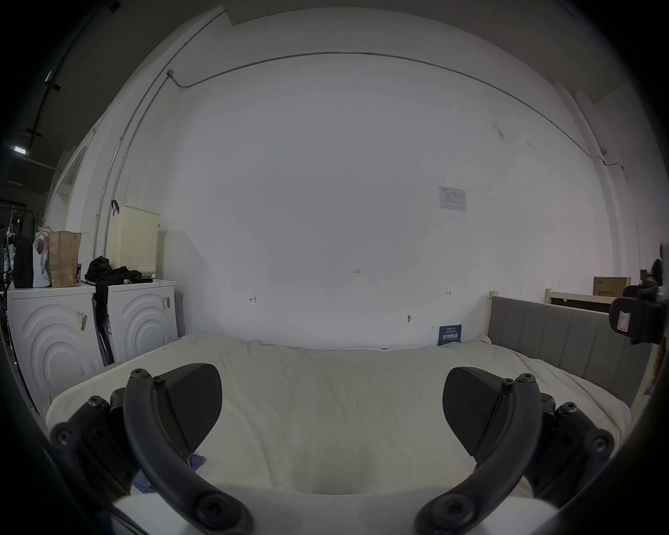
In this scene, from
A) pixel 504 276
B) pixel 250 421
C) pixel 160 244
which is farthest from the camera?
pixel 160 244

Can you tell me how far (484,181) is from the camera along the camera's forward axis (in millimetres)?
1125

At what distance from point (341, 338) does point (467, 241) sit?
3.429 ft

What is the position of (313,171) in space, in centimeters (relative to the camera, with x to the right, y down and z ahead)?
(-14.1, -63.4, 118.7)

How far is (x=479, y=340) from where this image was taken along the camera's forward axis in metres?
1.042

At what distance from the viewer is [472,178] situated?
1.132m

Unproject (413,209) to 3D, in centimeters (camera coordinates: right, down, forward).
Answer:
(49.7, -37.6, 115.7)

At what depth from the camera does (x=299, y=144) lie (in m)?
1.194

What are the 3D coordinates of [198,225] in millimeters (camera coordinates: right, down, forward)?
(-1001, -321, 1222)

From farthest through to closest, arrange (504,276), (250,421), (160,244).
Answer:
(160,244), (504,276), (250,421)

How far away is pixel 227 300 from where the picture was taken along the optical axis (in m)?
1.197

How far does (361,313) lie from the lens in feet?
3.795

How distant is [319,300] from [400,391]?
0.692 metres

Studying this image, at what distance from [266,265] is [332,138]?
3.206 feet

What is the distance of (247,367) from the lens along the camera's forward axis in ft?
2.486

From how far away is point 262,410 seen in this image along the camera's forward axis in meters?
0.490

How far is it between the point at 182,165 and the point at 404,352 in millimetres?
2224

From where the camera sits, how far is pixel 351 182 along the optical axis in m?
1.176

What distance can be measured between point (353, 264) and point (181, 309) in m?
1.333

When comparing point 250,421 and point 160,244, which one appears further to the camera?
point 160,244

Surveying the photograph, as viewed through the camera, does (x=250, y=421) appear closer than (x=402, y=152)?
Yes

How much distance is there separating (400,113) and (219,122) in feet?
5.026

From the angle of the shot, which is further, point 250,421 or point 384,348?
point 384,348
